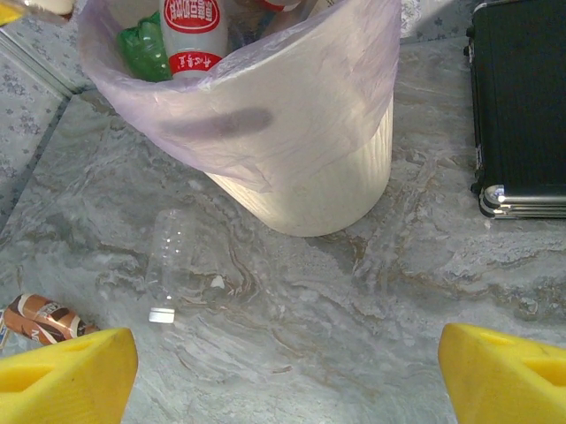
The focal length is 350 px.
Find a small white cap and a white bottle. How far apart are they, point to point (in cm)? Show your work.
Small white cap: at (160, 314), depth ~ 45.9 cm
White bottle: at (193, 26), depth ~ 26.8 cm
Offset across the image ~ 29.7 cm
Depth offset = 45.9 - 26.8 = 19.1 cm
Total distance = sqrt(offset across the image**2 + depth offset**2) = sqrt(29.7**2 + 19.1**2) = 35.3 cm
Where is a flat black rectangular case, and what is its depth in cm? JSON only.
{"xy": [522, 106], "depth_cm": 38.3}
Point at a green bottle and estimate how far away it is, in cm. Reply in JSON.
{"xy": [146, 49], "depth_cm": 30.7}
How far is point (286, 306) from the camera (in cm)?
43.9
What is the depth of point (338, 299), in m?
0.42
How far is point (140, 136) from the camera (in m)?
0.68
